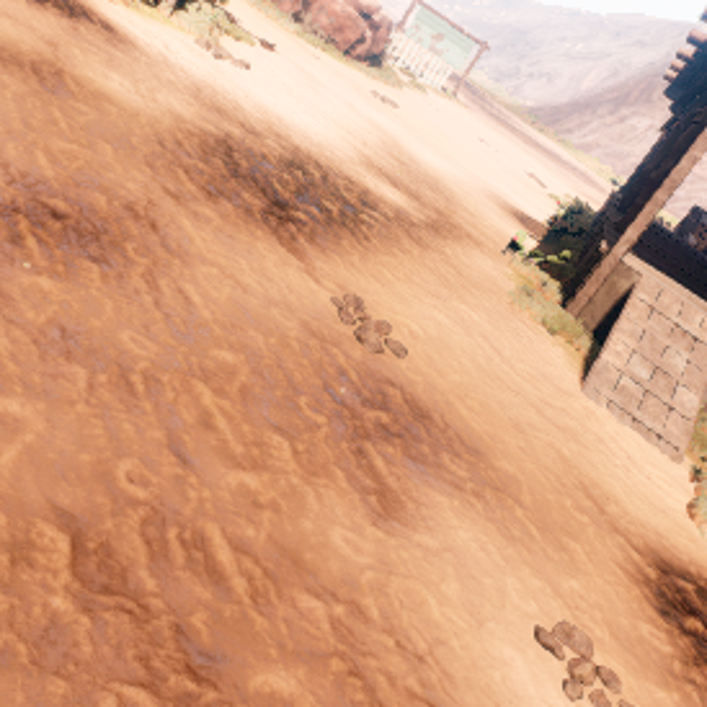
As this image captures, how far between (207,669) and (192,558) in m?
0.46

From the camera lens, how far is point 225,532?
322 centimetres

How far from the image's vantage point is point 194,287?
4.82 m

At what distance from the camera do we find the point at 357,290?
648 centimetres

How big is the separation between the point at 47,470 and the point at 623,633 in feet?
9.95

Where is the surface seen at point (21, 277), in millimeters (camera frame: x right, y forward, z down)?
(-1559, 3905, -367)

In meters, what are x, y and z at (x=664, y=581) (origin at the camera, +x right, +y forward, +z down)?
(1.94, 5.17, 1.41)

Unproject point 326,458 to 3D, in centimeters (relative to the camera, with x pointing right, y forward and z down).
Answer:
(-13, 411, 51)

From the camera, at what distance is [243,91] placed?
1034 cm

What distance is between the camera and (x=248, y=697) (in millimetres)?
2648

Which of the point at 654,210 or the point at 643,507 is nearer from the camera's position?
the point at 643,507

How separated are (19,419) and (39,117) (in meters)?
3.34

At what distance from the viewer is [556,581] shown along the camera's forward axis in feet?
14.4

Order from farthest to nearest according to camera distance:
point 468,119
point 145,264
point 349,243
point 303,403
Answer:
1. point 468,119
2. point 349,243
3. point 145,264
4. point 303,403

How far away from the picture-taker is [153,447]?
342cm

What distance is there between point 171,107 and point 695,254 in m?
13.8

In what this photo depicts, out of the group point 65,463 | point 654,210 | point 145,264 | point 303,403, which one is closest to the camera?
point 65,463

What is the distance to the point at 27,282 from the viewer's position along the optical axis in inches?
153

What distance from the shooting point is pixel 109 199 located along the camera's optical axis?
523 cm

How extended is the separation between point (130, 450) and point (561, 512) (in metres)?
2.91

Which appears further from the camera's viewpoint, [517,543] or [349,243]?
[349,243]

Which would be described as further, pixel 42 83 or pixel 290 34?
pixel 290 34

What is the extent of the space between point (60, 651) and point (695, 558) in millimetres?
4712
